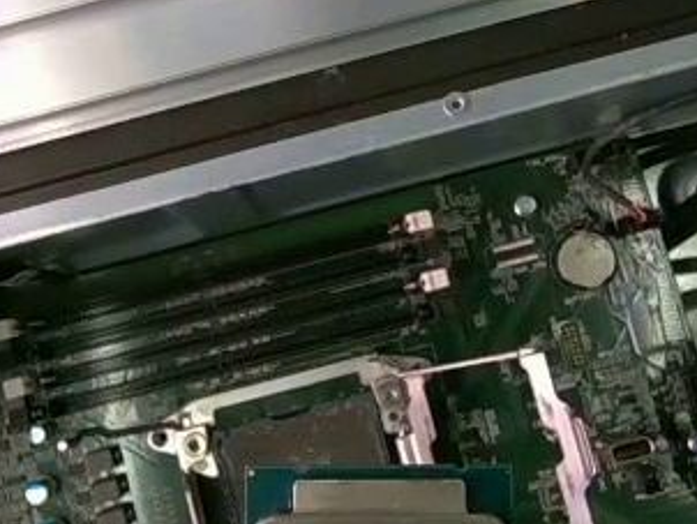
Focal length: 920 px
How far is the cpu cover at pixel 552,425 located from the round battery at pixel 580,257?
The 3D distance between the cpu cover at pixel 552,425 and the round battery at pixel 580,257 comes to 2.3 in.

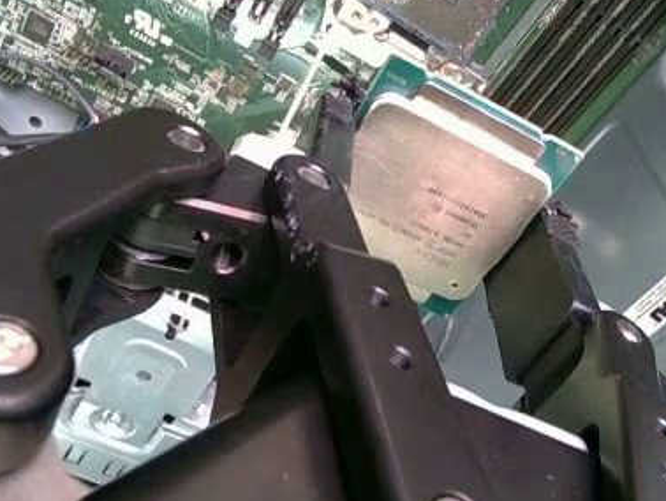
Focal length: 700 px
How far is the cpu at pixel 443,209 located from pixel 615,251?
The 3D distance between the cpu at pixel 443,209 and pixel 615,251 comes to 5.1 in.

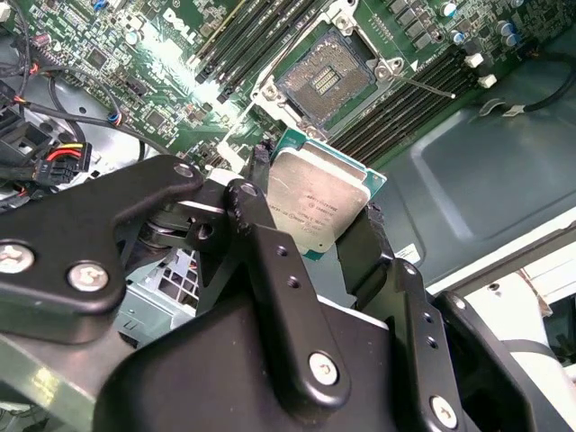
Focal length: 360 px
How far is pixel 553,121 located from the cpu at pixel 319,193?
The 3D distance between pixel 553,121 and the cpu at pixel 319,193 comes to 6.8 in.

